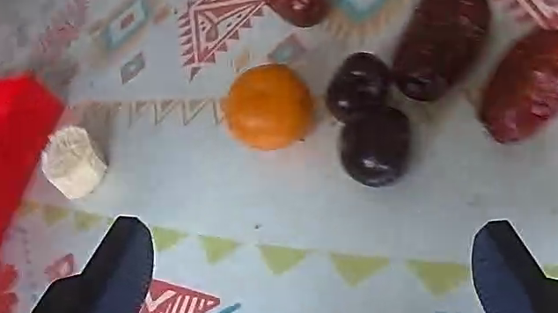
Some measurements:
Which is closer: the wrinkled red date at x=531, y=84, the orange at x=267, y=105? wrinkled red date
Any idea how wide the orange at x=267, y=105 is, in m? 0.03
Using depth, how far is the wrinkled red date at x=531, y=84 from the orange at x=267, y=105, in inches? 4
